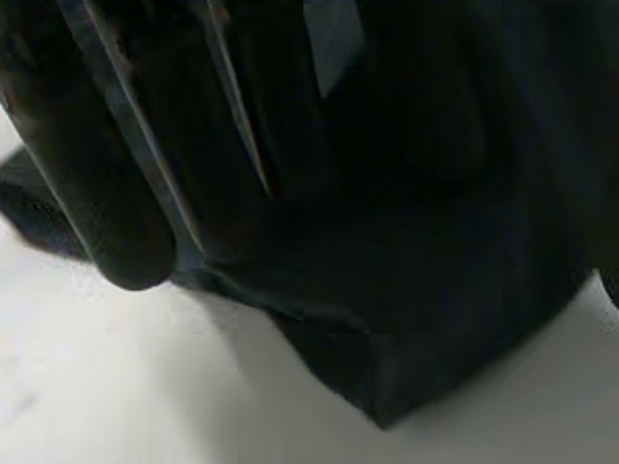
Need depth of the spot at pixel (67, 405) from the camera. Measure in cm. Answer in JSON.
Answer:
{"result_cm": 22.7}
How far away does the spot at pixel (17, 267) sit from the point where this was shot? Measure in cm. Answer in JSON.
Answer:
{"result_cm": 30.1}
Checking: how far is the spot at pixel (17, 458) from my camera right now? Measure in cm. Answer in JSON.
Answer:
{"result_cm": 22.1}
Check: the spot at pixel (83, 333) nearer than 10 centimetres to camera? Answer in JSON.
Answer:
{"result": false}
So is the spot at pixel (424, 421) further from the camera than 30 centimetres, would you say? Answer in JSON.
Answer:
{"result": false}
